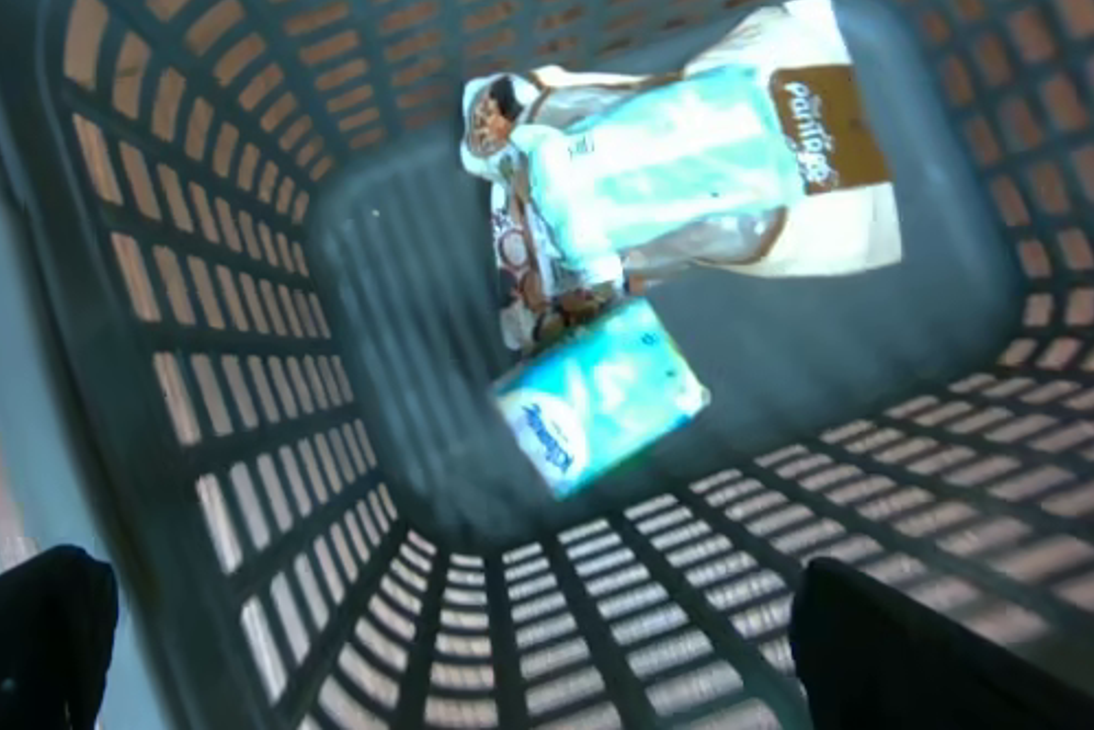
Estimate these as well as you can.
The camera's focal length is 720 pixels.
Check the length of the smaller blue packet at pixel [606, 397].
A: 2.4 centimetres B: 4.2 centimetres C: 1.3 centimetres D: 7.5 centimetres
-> D
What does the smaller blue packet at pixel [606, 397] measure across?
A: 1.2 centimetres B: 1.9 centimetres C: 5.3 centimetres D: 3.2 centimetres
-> C
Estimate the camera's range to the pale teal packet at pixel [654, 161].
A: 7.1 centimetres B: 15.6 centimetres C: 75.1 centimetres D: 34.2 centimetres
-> D
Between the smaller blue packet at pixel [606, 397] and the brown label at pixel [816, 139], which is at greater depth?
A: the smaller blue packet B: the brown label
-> B
